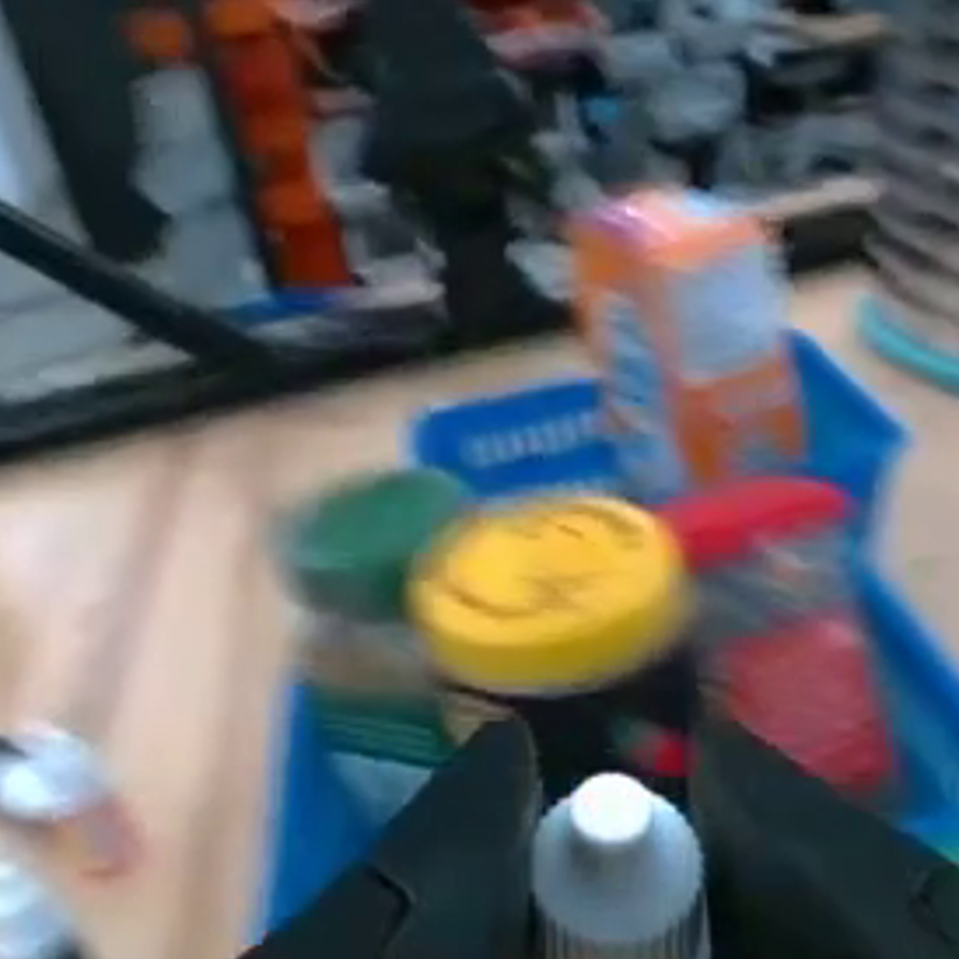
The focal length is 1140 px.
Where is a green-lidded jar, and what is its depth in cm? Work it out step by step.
Location: (383, 516)
Opposite edges: (355, 802), (379, 474)
Span in the image = √((379 - 355)² + (802 - 474)²) = 329 px
Real span ≈ 7.7 cm
Depth = focal length · real span / span in the image = 1140 · 7.7 / 329 = 26.7 cm
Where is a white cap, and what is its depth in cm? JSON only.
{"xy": [621, 939], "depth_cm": 8.4}
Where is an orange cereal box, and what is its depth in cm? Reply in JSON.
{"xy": [677, 257], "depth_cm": 32.5}
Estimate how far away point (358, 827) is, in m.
0.27
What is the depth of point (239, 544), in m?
0.51
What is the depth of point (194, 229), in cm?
278.9
